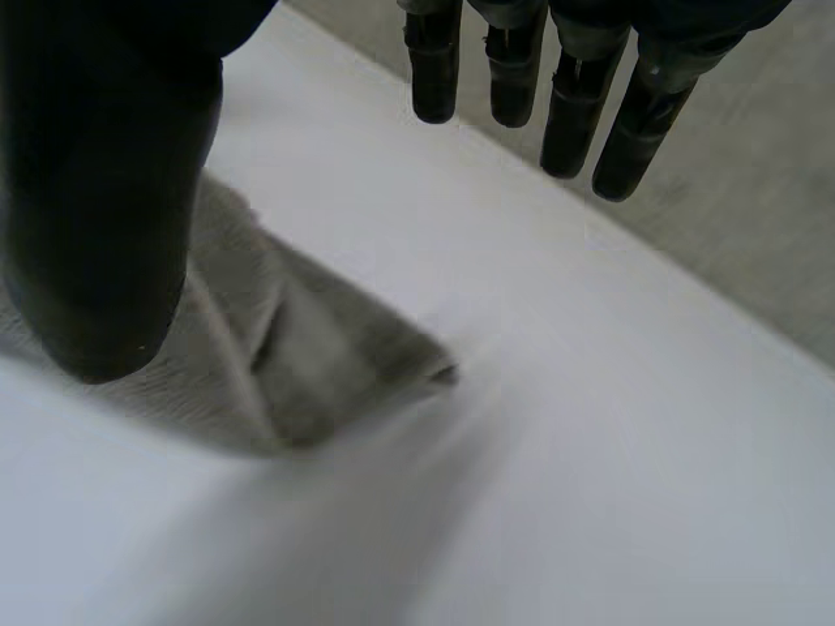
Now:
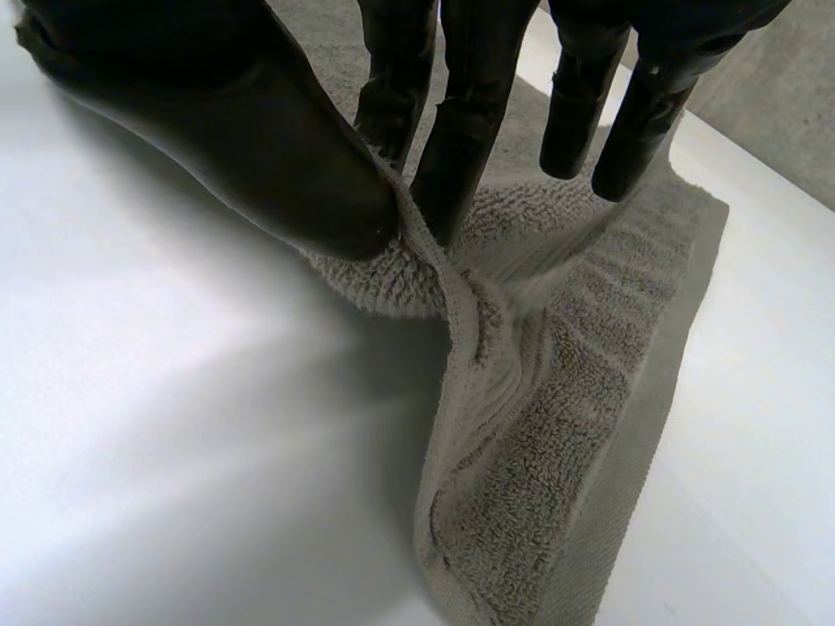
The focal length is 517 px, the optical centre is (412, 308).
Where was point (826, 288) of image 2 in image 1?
[615, 316]
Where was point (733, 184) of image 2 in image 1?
[542, 223]
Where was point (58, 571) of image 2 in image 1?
out of view
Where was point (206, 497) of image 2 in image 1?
out of view
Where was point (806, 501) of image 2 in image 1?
[578, 538]
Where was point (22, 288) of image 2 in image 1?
out of view
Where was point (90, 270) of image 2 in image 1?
out of view
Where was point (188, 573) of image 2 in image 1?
out of view
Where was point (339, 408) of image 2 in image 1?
[138, 578]
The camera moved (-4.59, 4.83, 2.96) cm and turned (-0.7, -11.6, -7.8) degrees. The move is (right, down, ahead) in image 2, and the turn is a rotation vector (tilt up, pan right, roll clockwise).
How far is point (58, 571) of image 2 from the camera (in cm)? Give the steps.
Match in image 1: out of view, so can't triangulate
Depth ≈ 11.7 cm
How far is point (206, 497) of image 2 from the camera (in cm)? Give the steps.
Match in image 1: out of view, so can't triangulate
Depth ≈ 13.6 cm
